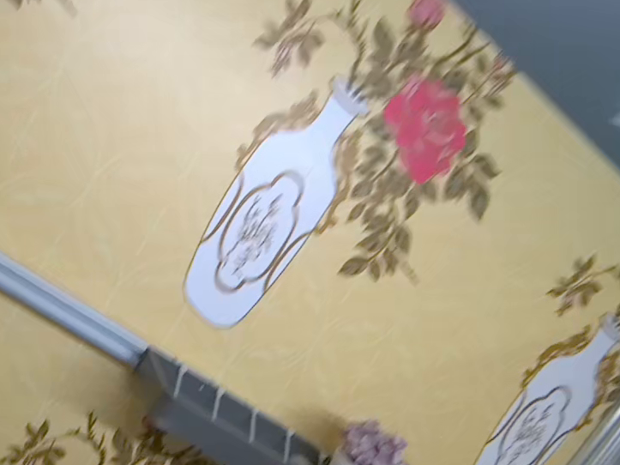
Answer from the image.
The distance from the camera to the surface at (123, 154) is 65.9 cm.
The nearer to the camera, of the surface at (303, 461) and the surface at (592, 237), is the surface at (303, 461).
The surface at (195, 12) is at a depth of 67.1 cm.
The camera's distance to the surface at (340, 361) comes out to 83.0 cm.
